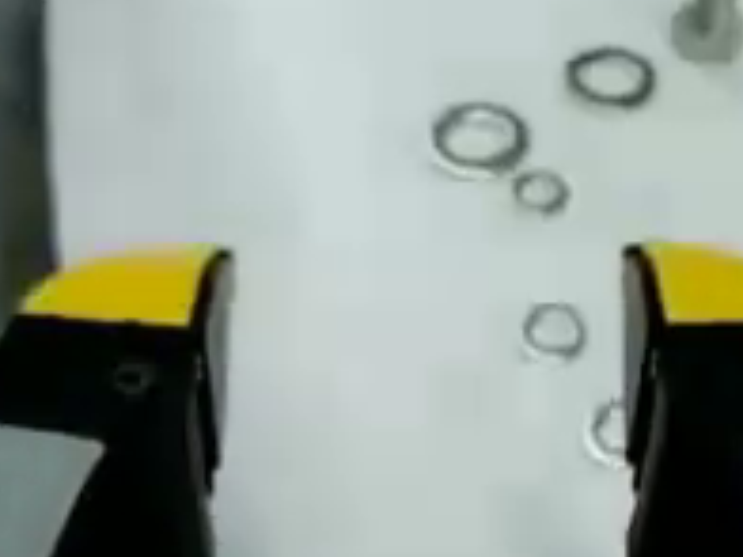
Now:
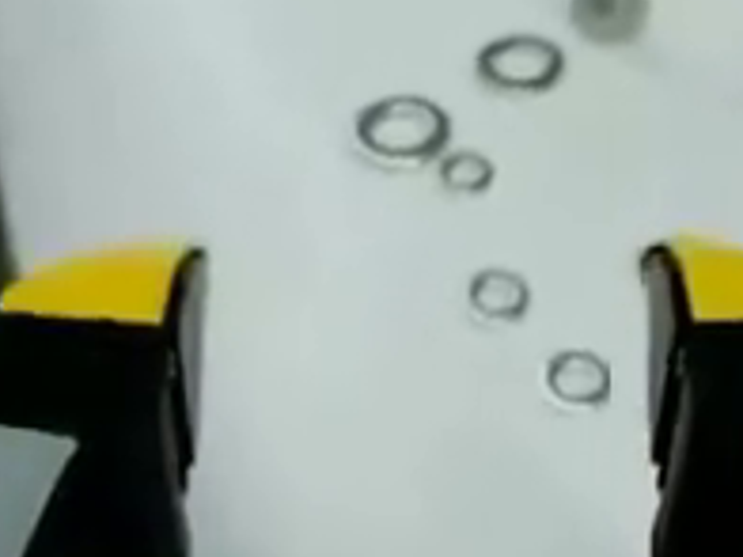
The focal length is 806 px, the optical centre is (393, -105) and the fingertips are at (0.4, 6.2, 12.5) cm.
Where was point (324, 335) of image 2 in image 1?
[373, 352]
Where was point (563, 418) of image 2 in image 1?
[603, 471]
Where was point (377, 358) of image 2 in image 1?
[424, 382]
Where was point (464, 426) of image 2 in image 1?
[512, 465]
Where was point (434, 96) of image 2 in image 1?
[515, 106]
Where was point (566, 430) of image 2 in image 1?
[604, 483]
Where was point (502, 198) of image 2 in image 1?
[576, 223]
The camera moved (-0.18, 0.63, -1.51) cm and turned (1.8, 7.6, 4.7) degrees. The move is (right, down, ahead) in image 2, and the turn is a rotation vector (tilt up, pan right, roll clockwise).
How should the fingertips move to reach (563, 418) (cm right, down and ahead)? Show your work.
Same point in image 1: (603, 471)
Lens distortion: too large to triangulate
Depth: about 16.9 cm
Right of the camera: about 4.3 cm
Down from the camera: about 13.2 cm
From the fingertips = (right, down, depth) - fingertips = (4.3, 13.2, 16.9) - (0.4, 6.2, 12.5) = (3.9, 7.0, 4.4) cm
Would the fingertips close on that exact spot? no
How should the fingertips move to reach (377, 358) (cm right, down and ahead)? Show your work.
Same point in image 1: (424, 382)
Lens distortion: too large to triangulate
Depth: about 19.2 cm
Right of the camera: about -0.4 cm
Down from the camera: about 12.5 cm
From the fingertips = (right, down, depth) - fingertips = (-0.4, 12.5, 19.2) - (0.4, 6.2, 12.5) = (-0.8, 6.3, 6.7) cm
Would the fingertips close on that exact spot? no
